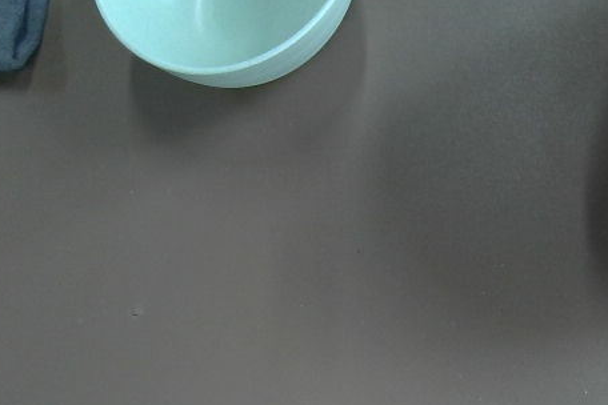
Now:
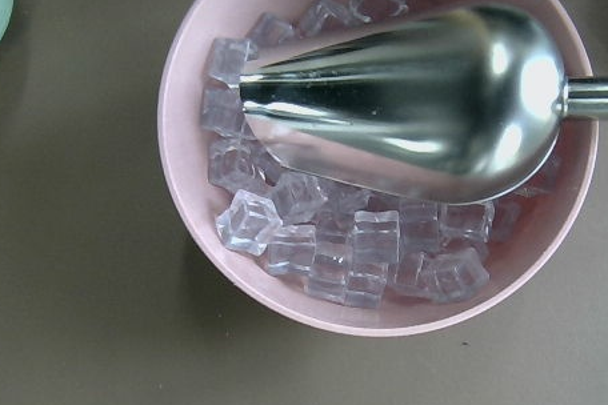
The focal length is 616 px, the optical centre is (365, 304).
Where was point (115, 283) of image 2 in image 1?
[508, 269]
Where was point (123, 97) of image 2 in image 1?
[484, 53]
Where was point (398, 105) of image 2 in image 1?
out of view
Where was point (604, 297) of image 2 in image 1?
out of view
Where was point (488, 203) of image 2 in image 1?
out of view
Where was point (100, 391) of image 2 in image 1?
[510, 402]
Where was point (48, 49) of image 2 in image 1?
[389, 17]
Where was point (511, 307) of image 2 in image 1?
out of view
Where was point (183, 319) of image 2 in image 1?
[600, 303]
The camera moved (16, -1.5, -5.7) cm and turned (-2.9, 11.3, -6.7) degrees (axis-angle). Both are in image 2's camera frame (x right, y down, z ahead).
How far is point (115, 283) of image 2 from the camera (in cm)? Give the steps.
In image 1: (508, 269)
Lens distortion: small
Corrected for the turn = (508, 269) rotated by (2.9, -11.3, 6.7) degrees = (389, 248)
Disparity in x = 389 - 115 = 274 px
Pixels from centre = 389 - 365 = 24 px
Depth = (focal length * move right - pixels from centre * move ahead) / disparity = (616 * 16 - 24 * (-5.7)) / 274 = (9856 - (-136.8)) / 274 = 9992.8 / 274 = 36.5 cm
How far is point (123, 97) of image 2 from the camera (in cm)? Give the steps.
In image 1: (484, 53)
Lens distortion: small
Corrected for the turn = (484, 53) rotated by (2.9, -11.3, 6.7) degrees = (393, 31)
Disparity in x = 393 - 123 = 270 px
Pixels from centre = 393 - 365 = 28 px
Depth = (focal length * move right - pixels from centre * move ahead) / disparity = (616 * 16 - 28 * (-5.7)) / 270 = (9856 - (-159.6)) / 270 = 10015.6 / 270 = 37.1 cm
